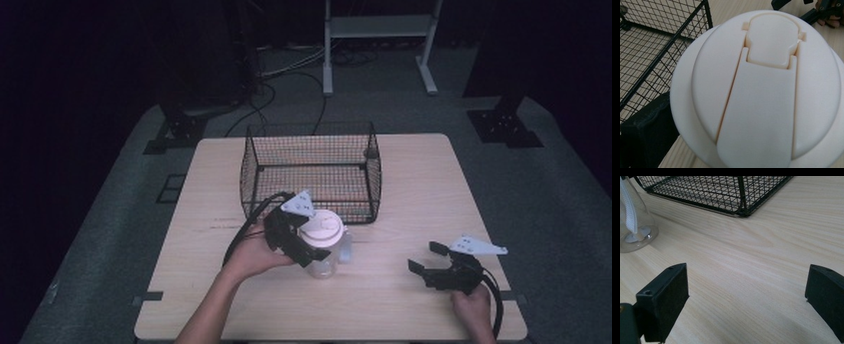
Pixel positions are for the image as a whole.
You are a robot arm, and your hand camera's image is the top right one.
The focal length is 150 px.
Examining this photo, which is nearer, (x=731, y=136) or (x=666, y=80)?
(x=731, y=136)

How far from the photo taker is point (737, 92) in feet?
0.177

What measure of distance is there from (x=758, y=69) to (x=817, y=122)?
0.027 meters

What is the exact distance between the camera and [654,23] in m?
0.339

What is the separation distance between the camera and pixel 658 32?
31.8cm

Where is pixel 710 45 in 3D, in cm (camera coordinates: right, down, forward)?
(-0.9, -1.6, 6.5)

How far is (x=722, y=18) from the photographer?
13.33 inches

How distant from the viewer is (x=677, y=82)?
0.067m

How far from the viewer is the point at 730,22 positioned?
0.070 m

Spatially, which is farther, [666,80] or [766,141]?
[666,80]

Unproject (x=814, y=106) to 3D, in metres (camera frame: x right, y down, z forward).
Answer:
(0.028, 0.008, 0.049)

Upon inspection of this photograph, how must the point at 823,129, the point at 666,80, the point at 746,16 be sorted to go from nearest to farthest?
the point at 823,129 < the point at 746,16 < the point at 666,80

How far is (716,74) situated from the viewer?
5.8 centimetres

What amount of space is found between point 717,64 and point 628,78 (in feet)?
0.885

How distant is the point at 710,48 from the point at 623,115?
0.243 m

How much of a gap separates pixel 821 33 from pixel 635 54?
1.215ft

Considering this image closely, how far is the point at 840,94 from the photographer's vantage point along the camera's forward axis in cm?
5.2
